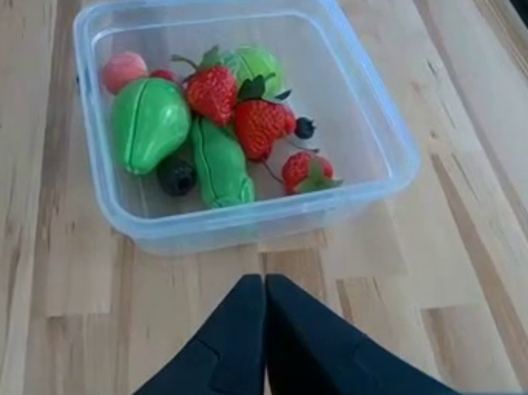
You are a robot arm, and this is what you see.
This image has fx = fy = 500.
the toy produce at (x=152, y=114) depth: 302 mm
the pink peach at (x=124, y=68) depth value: 322 mm
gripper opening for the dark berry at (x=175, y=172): 25 mm
